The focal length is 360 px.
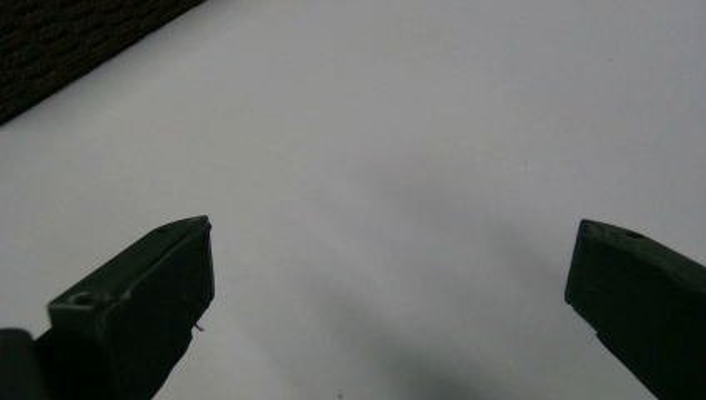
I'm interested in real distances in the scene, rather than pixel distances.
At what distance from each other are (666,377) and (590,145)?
13.4cm

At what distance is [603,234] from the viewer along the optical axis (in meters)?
0.08

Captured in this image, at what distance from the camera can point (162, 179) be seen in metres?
0.22

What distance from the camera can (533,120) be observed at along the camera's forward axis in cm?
18.7

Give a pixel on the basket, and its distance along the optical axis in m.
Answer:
(67,42), 0.285 m

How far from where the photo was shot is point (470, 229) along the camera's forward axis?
6.35 inches

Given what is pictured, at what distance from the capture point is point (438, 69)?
223 mm

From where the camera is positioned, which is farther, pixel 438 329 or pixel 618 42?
pixel 618 42

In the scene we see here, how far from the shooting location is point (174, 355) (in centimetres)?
7.1

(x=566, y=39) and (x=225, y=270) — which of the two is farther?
(x=566, y=39)

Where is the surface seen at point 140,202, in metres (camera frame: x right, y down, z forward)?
(-0.125, 0.001, 0.213)

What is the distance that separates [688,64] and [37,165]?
40.5 centimetres

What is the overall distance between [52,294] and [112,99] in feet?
0.52

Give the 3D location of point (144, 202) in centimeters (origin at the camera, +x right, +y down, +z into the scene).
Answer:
(-12.2, 0.1, 21.2)

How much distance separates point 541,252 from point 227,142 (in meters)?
0.18

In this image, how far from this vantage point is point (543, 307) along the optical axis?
137 millimetres

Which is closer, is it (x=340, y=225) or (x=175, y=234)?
(x=175, y=234)

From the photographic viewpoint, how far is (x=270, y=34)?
28.4 centimetres
